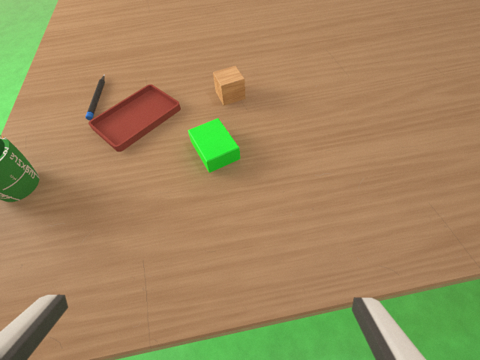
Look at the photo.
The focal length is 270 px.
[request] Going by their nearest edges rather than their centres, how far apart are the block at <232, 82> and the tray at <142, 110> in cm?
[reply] 6.2 centimetres.
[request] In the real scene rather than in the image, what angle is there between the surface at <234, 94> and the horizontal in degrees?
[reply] 90 deg.
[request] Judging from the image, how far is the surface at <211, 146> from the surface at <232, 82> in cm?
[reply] 11.3 centimetres.
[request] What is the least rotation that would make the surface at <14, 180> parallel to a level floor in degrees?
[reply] 84 deg.
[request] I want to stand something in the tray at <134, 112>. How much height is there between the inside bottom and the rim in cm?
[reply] 0.8 centimetres.
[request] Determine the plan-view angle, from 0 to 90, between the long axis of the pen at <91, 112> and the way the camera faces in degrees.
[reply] 1 deg.
